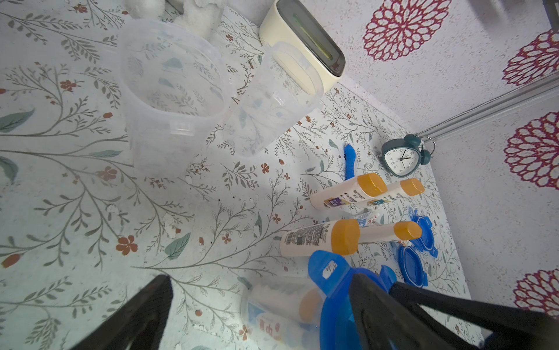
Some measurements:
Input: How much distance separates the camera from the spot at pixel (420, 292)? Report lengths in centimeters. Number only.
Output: 17.9
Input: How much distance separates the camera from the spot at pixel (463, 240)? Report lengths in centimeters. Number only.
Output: 63.8
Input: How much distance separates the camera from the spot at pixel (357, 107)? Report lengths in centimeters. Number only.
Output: 55.0
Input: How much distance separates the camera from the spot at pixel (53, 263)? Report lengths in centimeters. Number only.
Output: 17.2
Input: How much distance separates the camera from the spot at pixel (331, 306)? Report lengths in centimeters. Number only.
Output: 13.1
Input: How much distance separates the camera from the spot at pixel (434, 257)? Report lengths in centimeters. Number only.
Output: 51.8
